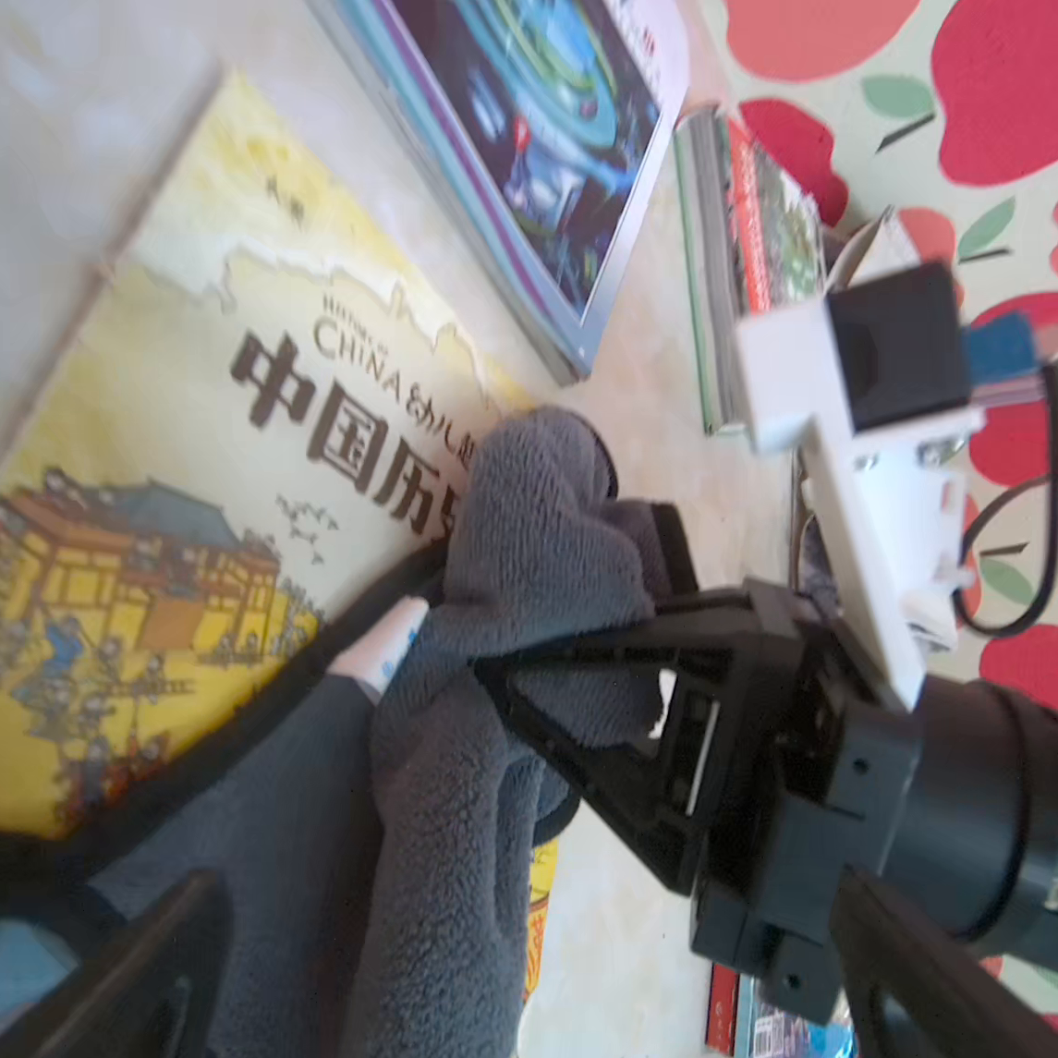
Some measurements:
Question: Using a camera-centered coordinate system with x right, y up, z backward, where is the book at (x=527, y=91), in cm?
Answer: (-0.2, 16.5, -24.3)

